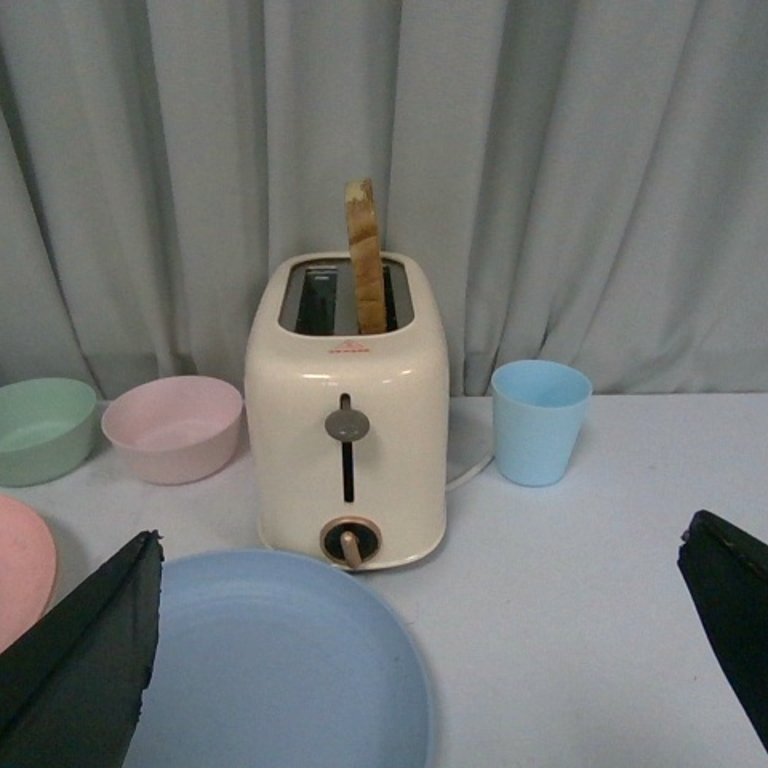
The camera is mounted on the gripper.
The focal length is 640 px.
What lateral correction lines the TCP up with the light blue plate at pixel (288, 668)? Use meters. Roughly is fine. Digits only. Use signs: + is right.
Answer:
-0.04
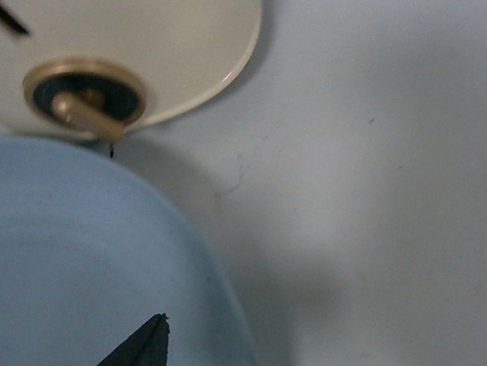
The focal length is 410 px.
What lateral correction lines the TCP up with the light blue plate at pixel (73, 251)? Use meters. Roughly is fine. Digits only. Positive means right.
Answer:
-0.10
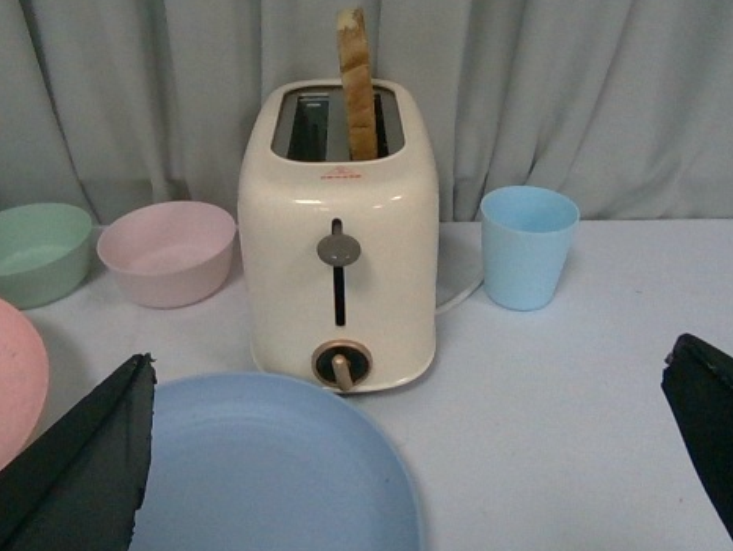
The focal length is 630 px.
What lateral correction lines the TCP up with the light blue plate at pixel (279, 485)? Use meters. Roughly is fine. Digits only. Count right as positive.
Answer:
-0.04
